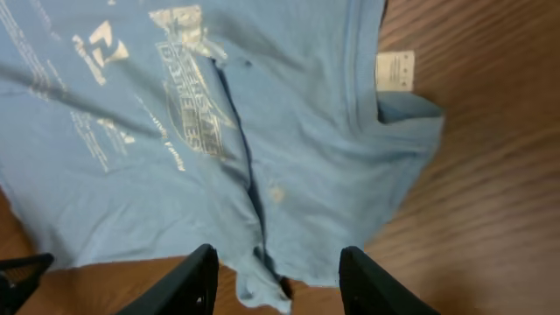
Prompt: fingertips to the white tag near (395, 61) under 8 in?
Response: yes

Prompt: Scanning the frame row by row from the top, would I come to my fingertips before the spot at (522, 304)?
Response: yes

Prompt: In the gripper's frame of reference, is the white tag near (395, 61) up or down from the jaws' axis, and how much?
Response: 2.0 in up

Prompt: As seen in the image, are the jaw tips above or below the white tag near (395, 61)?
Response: below

